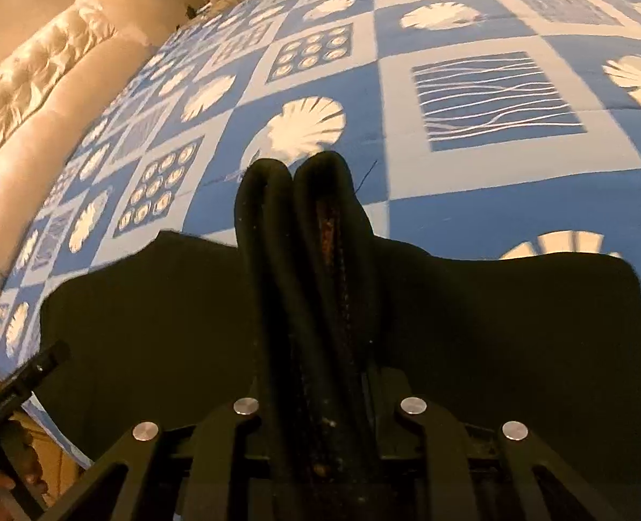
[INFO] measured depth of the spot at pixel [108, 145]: 0.74 m.
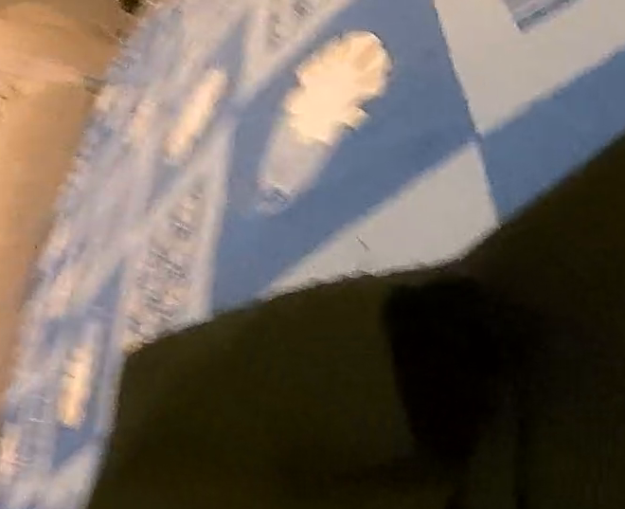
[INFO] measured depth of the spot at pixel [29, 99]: 1.51 m.
